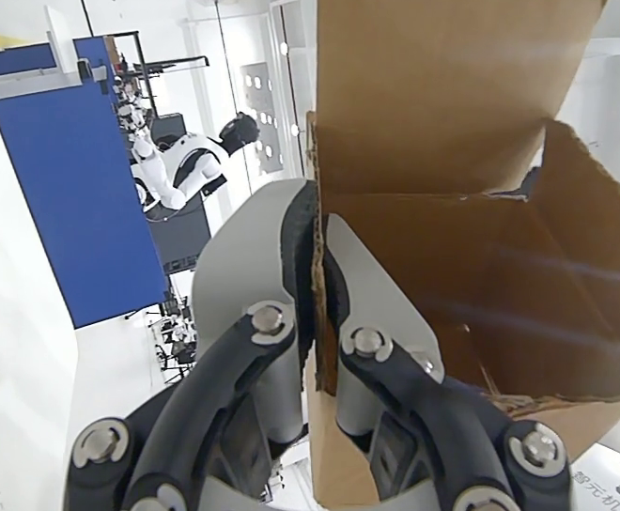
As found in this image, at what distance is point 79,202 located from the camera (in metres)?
1.061

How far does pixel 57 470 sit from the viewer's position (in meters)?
0.444

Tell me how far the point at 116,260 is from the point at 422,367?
118.9 cm

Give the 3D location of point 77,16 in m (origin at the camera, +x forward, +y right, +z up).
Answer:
(5.878, -3.194, 3.265)

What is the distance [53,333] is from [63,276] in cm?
65.2

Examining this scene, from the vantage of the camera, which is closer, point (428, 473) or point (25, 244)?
point (428, 473)

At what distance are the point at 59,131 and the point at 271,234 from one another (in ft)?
3.453

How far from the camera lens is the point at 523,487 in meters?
0.070

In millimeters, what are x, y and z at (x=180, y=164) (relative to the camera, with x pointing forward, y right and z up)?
(2315, -669, 469)

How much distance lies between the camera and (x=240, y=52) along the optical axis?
6.996 metres

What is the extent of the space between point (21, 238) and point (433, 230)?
1.656 ft

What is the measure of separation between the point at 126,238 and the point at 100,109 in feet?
1.059

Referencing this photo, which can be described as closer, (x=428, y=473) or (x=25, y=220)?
(x=428, y=473)

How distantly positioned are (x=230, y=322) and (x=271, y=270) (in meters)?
0.015

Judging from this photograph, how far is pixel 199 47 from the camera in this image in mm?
6673

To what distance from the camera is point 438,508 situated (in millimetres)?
66

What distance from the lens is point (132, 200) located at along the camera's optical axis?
43.58 inches

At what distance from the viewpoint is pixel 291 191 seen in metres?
0.131

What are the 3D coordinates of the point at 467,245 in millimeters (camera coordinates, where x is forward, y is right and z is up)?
(211, 74, 5)

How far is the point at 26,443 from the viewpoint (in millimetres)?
392
